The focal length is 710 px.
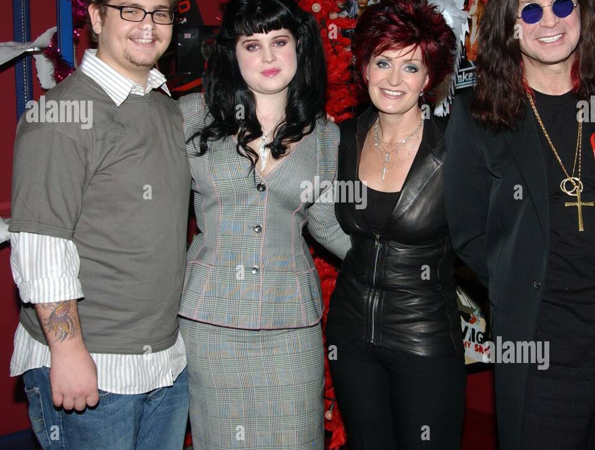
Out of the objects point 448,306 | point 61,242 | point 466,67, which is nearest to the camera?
point 61,242

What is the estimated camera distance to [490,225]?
7.07ft

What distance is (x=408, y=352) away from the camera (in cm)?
228

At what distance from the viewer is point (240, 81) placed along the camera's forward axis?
243cm

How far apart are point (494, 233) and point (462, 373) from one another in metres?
0.51

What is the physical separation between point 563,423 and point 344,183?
106 cm

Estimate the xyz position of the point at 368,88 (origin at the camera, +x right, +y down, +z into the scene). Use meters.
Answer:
(0.25, -0.48, 2.47)

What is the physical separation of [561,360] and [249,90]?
1.33 meters

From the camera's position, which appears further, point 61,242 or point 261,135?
point 261,135

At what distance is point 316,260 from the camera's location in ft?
11.5

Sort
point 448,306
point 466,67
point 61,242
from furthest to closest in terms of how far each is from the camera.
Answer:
1. point 466,67
2. point 448,306
3. point 61,242

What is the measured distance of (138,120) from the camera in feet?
7.12

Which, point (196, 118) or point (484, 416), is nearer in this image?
point (196, 118)

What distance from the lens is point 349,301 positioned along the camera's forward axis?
7.86 ft

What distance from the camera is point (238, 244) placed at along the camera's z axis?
2.29m

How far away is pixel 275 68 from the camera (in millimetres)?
2323

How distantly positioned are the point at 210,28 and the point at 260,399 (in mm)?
2040

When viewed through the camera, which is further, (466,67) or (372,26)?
(466,67)

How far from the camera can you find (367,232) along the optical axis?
2386mm

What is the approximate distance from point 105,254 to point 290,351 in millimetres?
677

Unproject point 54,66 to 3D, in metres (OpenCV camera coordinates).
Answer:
(-1.21, -0.79, 3.59)

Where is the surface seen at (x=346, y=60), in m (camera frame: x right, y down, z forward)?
(0.24, -0.79, 3.39)

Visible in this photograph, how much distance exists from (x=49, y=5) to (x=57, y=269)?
2.30 meters
